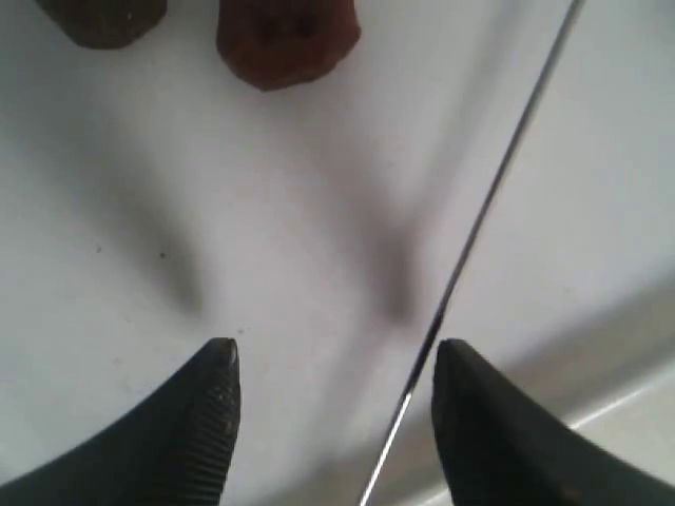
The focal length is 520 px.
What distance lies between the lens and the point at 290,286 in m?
0.130

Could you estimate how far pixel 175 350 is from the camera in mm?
135

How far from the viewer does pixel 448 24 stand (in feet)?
0.372

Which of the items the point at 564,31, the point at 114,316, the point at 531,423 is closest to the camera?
the point at 531,423

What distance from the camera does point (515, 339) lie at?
0.432 feet

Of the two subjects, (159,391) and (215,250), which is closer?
(159,391)

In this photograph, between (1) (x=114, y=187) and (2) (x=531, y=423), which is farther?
(1) (x=114, y=187)

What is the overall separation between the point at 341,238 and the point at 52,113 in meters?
0.073

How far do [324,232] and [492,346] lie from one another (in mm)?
52

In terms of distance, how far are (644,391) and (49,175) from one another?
0.158 meters

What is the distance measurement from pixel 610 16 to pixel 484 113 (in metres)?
0.032

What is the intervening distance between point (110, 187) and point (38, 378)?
5.7 centimetres

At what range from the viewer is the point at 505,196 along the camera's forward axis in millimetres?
123

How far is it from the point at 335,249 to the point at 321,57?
0.046 metres

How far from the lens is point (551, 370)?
0.132 metres

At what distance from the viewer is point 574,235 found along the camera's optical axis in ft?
0.408

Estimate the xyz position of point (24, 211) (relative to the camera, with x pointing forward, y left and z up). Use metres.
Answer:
(0.127, 0.075, 0.005)

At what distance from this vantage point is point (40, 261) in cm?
13.0

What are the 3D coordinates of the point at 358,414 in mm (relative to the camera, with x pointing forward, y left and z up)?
(139, -6, -49)

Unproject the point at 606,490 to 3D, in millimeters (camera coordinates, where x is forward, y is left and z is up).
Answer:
(64, -33, -32)

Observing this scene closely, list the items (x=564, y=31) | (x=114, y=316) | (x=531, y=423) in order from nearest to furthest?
(x=531, y=423), (x=564, y=31), (x=114, y=316)

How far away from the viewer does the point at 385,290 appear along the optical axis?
12.9 centimetres

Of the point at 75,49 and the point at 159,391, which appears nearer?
the point at 159,391
